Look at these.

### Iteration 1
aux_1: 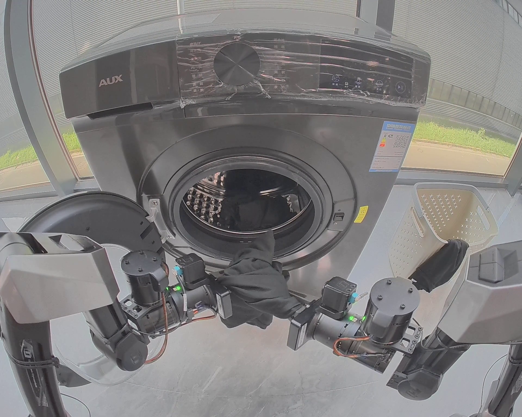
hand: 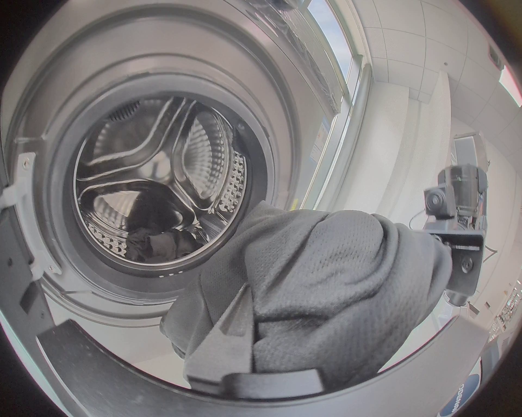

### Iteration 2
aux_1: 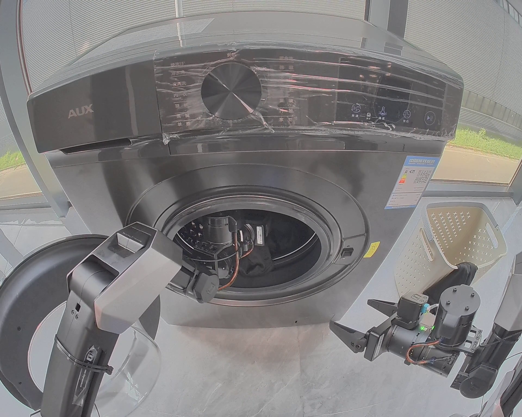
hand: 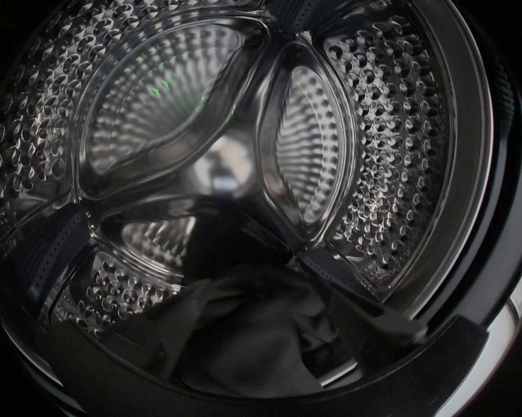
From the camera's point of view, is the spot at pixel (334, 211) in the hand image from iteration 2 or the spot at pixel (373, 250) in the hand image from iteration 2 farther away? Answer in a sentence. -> Of the pair the spot at pixel (373, 250) in the hand image from iteration 2 and the spot at pixel (334, 211) in the hand image from iteration 2, the one farther out is the spot at pixel (334, 211) in the hand image from iteration 2.
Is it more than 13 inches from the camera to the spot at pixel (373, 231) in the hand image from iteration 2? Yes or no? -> No
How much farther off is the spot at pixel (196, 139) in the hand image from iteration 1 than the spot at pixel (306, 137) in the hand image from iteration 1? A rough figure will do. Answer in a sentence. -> Along the optical axis, the spot at pixel (196, 139) in the hand image from iteration 1 lies beyond the spot at pixel (306, 137) in the hand image from iteration 1 by 6 inches.
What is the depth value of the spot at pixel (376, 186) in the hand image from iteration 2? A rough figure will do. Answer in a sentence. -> The z-distance from the camera to the spot at pixel (376, 186) in the hand image from iteration 2 is 8 inches.
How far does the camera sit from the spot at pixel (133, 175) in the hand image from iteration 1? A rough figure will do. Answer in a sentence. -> The distance from the camera to the spot at pixel (133, 175) in the hand image from iteration 1 is 11 inches.
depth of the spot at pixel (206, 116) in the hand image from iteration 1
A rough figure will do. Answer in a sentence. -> The estimated depth of the spot at pixel (206, 116) in the hand image from iteration 1 from the camera is 15 inches.
